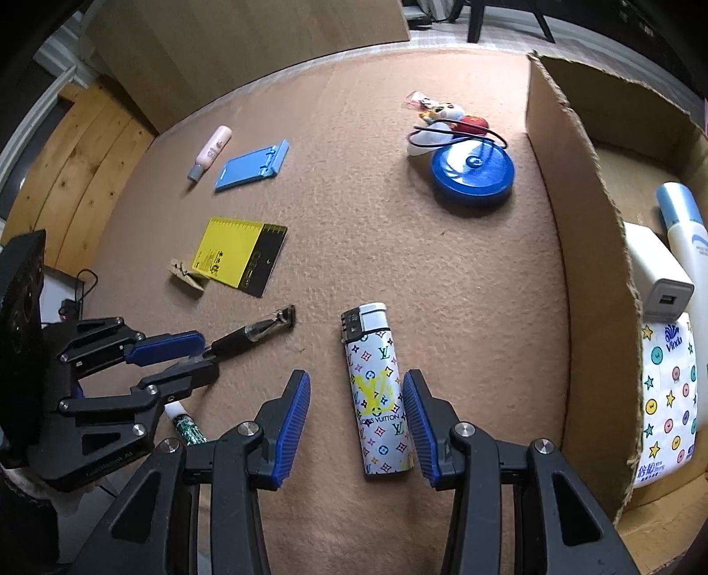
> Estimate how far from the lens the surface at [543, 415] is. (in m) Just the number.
0.099
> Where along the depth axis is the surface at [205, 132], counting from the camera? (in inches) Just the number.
11.4
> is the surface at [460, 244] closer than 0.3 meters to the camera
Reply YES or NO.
YES
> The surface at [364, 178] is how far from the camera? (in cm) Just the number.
16.6
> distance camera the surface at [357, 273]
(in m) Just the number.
0.150
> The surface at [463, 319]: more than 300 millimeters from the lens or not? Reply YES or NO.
NO
